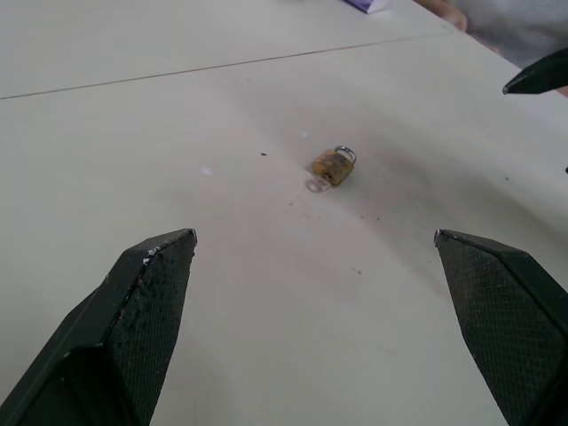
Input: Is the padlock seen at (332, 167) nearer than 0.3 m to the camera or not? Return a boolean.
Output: true
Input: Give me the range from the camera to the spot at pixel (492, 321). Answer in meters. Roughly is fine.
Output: 0.07
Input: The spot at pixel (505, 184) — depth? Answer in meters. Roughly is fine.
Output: 0.32
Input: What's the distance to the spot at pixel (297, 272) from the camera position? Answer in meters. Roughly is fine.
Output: 0.18
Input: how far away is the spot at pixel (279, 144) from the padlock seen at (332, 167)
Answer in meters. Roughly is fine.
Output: 0.04
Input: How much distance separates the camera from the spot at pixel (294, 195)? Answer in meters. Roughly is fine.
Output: 0.22
